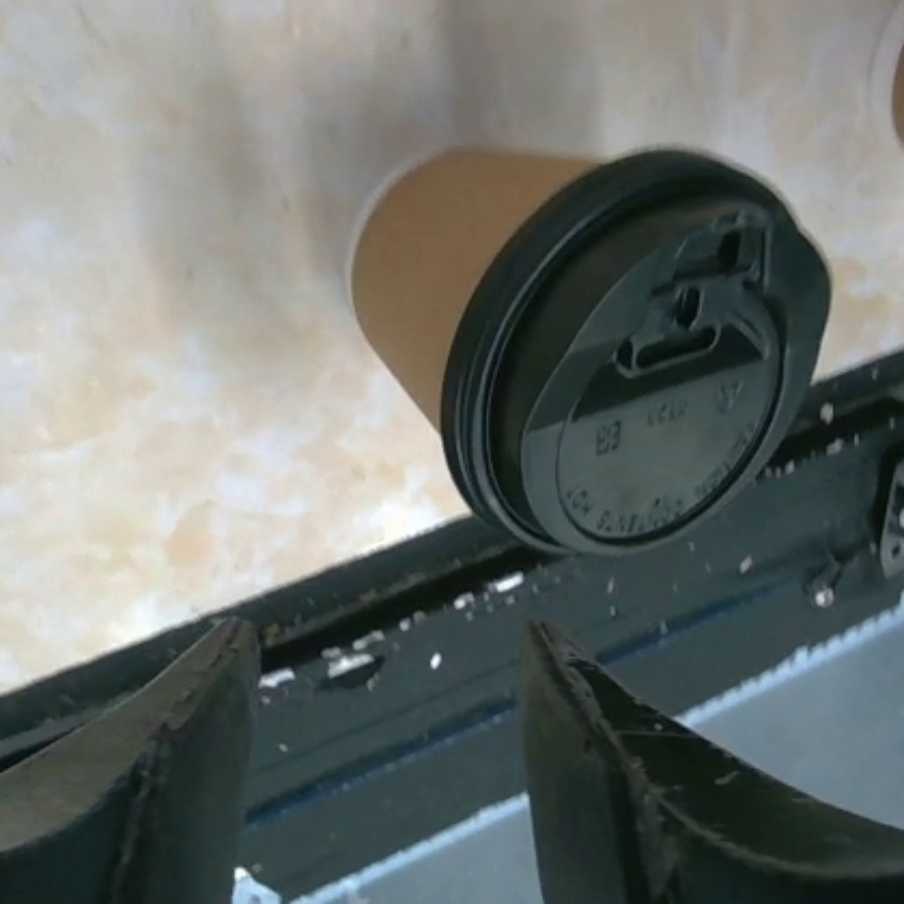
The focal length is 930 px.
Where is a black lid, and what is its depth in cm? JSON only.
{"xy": [633, 356], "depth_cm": 18.3}
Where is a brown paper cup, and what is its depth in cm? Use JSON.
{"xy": [442, 220], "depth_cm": 21.2}
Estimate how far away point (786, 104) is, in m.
0.29
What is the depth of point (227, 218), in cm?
24.0
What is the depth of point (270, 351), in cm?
26.3
